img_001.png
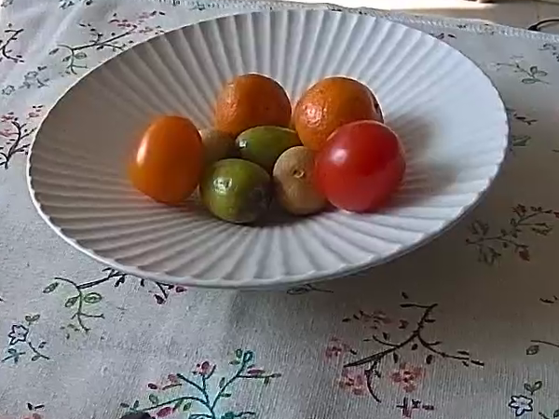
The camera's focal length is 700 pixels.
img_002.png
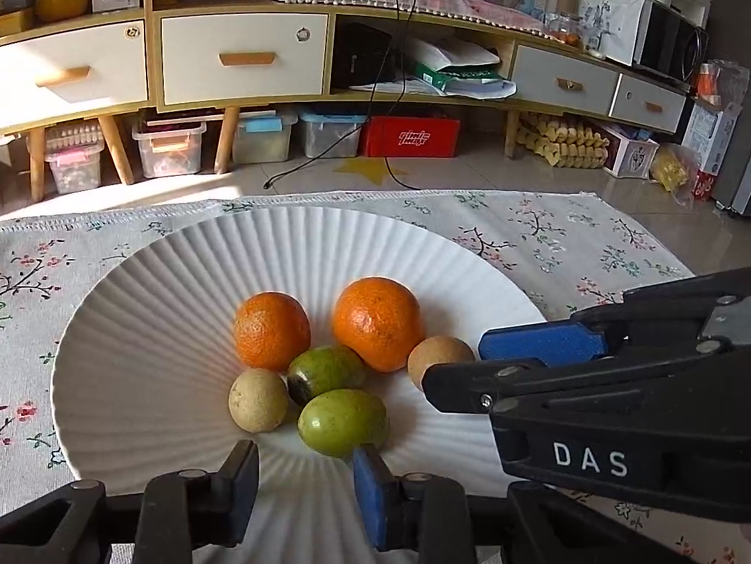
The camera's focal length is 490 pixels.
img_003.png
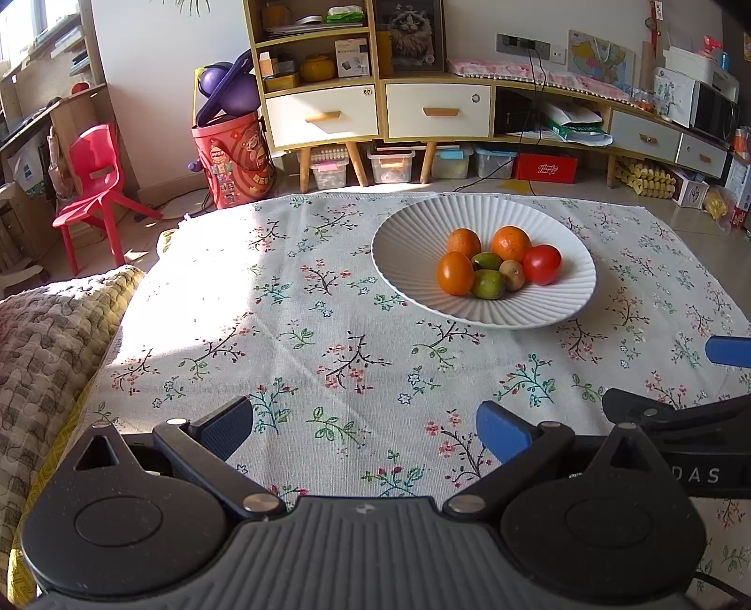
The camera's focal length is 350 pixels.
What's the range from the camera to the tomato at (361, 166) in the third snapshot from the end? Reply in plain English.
The range from the camera to the tomato at (361, 166) in the third snapshot from the end is 26.5cm.
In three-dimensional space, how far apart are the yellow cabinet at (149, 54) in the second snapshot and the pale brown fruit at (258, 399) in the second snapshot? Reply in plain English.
The vector from the yellow cabinet at (149, 54) in the second snapshot to the pale brown fruit at (258, 399) in the second snapshot has a length of 96.0cm.
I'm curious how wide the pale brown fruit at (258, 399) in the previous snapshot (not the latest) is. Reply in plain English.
Measured across, the pale brown fruit at (258, 399) in the previous snapshot (not the latest) comes to 2.5cm.
